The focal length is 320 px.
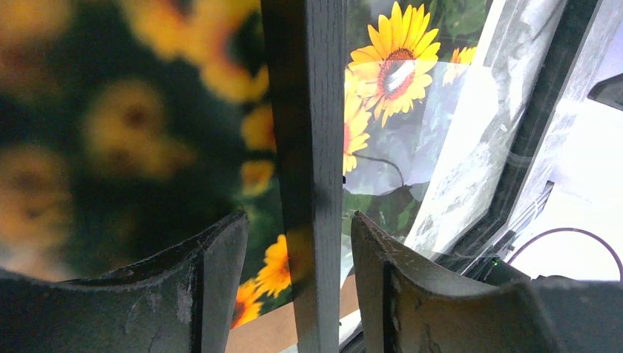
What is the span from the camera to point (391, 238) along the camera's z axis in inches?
4.20

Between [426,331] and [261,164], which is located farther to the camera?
[261,164]

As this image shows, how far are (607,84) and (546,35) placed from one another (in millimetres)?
101

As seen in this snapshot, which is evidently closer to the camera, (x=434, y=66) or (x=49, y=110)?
(x=49, y=110)

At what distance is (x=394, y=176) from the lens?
8.81 inches

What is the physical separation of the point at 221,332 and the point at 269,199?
0.216ft

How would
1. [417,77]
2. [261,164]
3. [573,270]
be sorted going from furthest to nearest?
[573,270] → [417,77] → [261,164]

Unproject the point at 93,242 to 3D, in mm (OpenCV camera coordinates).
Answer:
(-77, 23, 111)

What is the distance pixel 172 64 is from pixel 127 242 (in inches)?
2.66

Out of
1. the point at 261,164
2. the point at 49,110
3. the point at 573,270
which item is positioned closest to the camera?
the point at 49,110

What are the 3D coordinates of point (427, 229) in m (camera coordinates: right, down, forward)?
(0.116, 0.053, 0.318)

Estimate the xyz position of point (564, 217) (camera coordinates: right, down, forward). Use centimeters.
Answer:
(55.7, 9.1, 69.8)

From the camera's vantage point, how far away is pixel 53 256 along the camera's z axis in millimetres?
104

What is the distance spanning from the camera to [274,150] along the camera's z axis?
0.481 feet

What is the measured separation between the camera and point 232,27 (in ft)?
0.365

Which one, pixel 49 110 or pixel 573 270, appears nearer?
pixel 49 110

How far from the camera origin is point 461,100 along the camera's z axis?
24.5 centimetres

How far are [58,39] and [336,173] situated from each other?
0.104 meters

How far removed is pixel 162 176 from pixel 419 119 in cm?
16.4

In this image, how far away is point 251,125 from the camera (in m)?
0.133

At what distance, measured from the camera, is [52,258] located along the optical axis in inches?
4.11

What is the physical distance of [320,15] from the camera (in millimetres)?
106

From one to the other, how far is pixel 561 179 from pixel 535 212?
0.088 m
